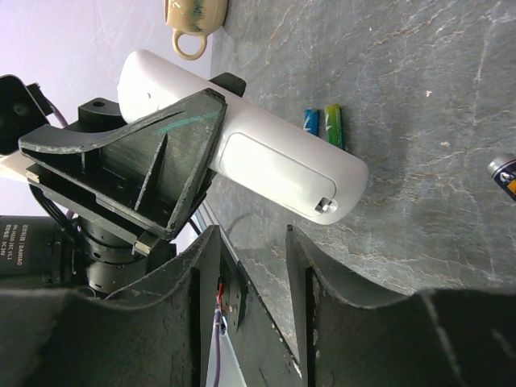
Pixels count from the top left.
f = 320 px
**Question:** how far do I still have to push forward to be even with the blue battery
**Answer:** about 0.11 meters

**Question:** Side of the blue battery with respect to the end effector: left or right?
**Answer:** right

